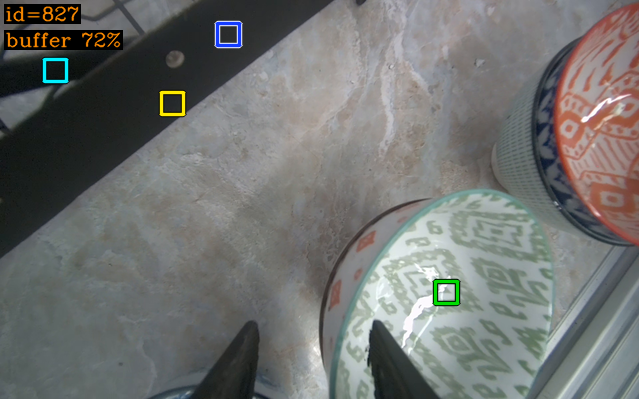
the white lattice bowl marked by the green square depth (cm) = 14.0
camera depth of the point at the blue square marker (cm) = 10.8
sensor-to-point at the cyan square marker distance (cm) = 7.8
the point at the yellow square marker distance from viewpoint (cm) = 11.9
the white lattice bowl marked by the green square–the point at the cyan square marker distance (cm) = 20.8
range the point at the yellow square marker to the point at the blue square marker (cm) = 4.4
